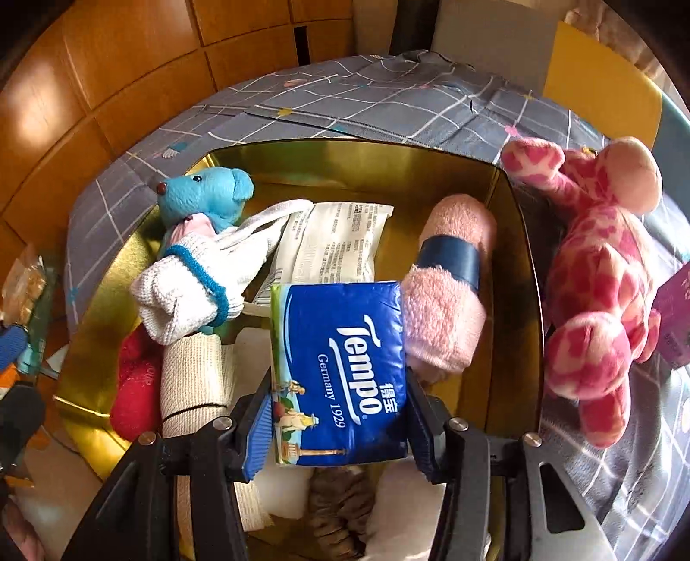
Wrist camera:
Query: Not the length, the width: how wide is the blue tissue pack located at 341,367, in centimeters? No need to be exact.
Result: About 5 centimeters, judging by the image.
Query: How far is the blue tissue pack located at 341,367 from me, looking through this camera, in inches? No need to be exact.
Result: It's 4 inches away.
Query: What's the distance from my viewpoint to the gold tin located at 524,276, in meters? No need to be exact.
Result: It's roughly 0.12 meters from the lens.
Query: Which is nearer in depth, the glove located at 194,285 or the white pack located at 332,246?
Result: Looks like the glove.
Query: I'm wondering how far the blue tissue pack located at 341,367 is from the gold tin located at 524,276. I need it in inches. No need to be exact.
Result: ~4 inches
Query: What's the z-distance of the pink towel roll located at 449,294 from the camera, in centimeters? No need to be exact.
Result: 12 centimeters.
